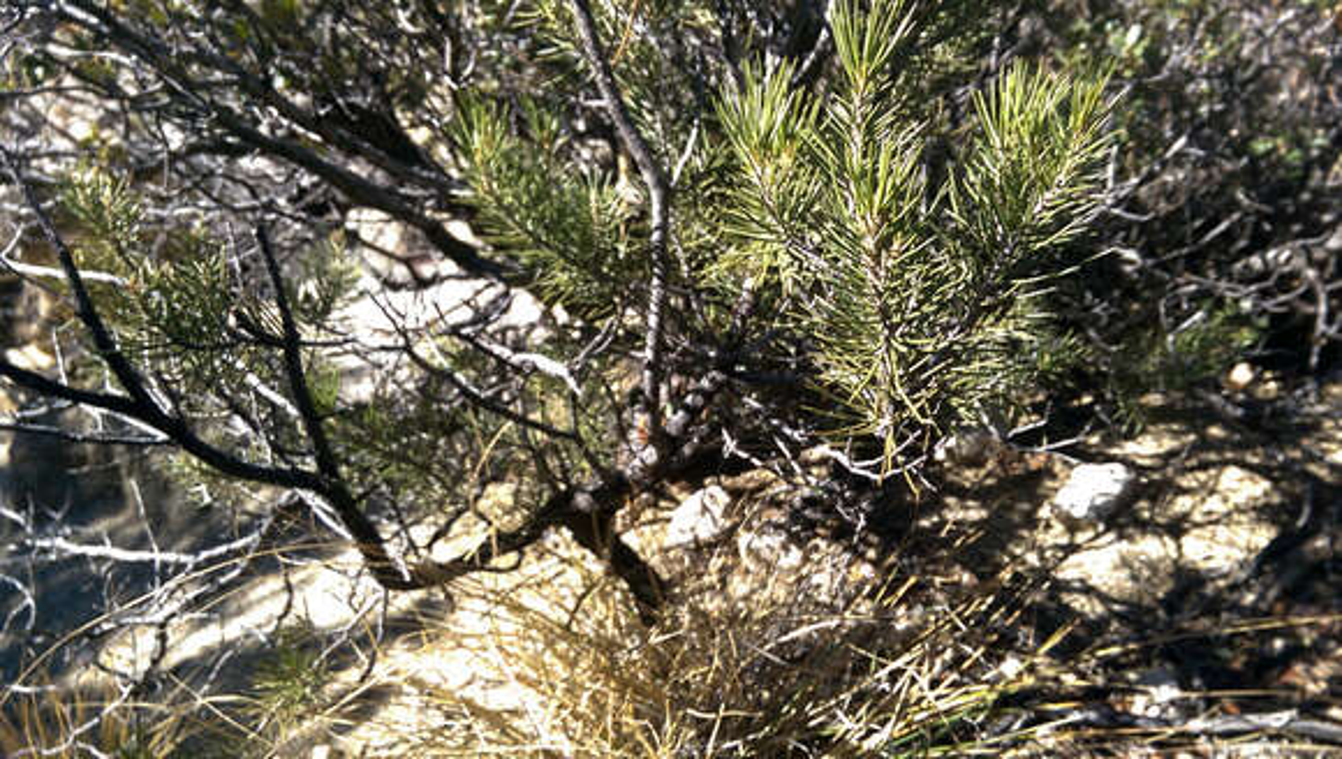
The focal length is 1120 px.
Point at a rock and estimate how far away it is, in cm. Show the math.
Pixel: (1095, 491)
Edges: (1053, 510), (1134, 473)
Size in the image = √((1134 - 1053)² + (510 - 473)²) = 89 px
Actual size ≈ 8.0 cm
Distance = focal length · actual size / size in the image = 1120 · 8.0 / 89 = 100.7 cm
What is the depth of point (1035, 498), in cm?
106.6
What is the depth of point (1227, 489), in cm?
108.3
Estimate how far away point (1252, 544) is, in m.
1.024
